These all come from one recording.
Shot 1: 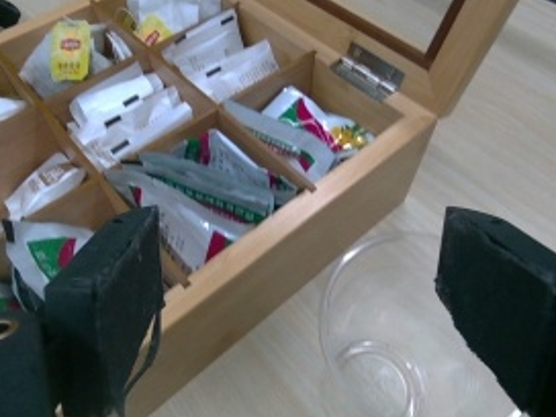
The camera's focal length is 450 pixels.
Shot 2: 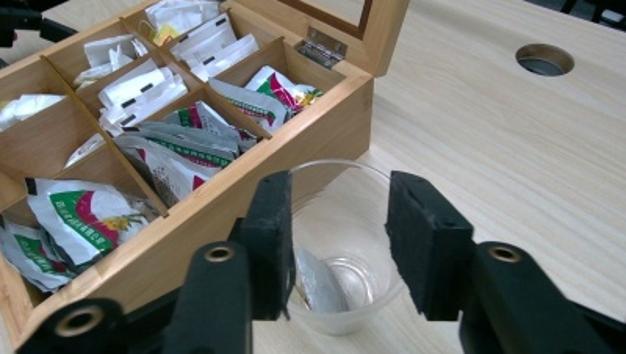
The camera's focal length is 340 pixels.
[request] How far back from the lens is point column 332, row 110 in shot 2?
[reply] 8.2 in
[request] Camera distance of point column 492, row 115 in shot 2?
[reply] 11.4 in
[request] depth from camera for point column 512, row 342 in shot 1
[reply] 3.1 in
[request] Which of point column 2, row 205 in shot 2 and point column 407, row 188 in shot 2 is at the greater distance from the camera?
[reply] point column 2, row 205 in shot 2
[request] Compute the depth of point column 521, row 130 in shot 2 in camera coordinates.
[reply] 10.9 in
